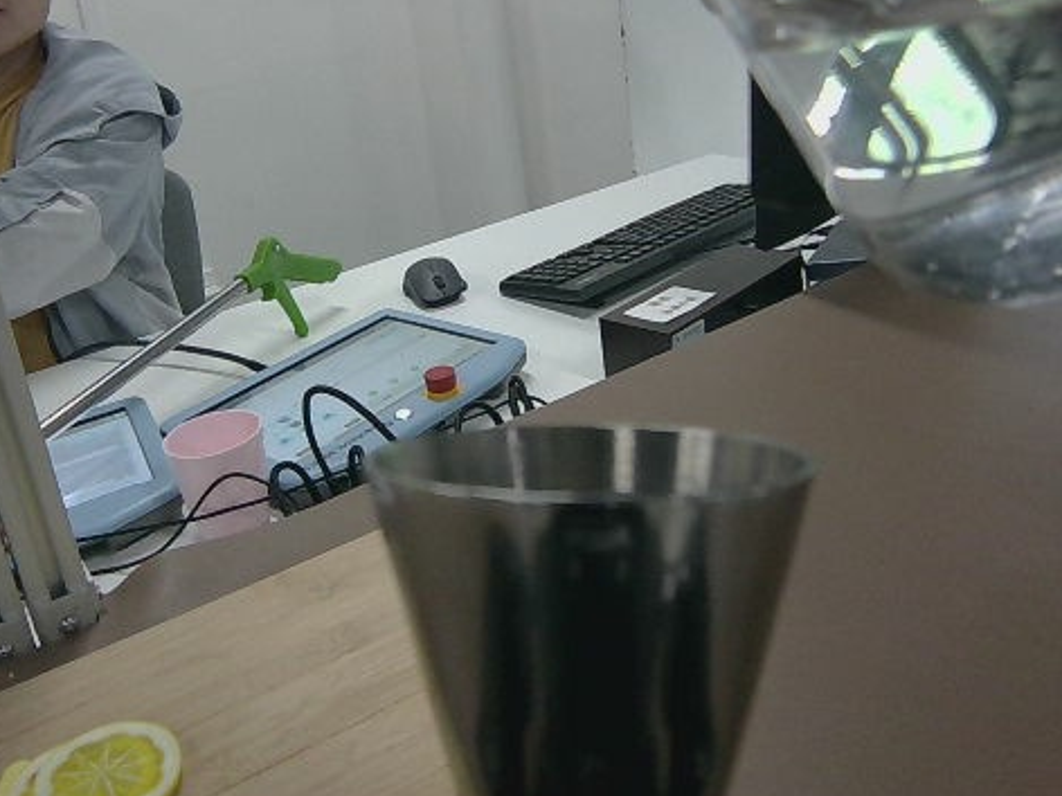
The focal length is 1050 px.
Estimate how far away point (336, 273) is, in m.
1.264
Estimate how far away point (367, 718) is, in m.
0.446
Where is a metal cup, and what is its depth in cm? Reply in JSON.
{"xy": [590, 572], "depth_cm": 15.4}
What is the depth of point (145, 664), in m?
0.498
